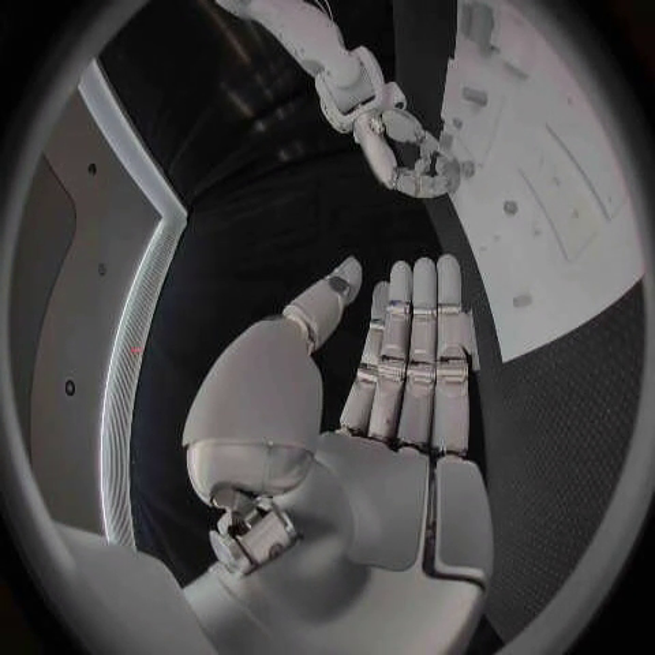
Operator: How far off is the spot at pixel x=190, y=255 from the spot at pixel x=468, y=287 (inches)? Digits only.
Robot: 62.1
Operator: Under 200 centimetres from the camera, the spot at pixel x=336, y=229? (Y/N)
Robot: Y
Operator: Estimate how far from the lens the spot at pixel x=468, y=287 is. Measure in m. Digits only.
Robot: 0.300
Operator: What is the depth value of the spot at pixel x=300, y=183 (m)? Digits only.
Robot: 1.128
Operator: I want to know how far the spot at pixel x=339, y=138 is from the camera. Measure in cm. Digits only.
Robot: 104.4
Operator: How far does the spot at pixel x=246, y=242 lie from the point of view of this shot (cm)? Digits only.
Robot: 102.1
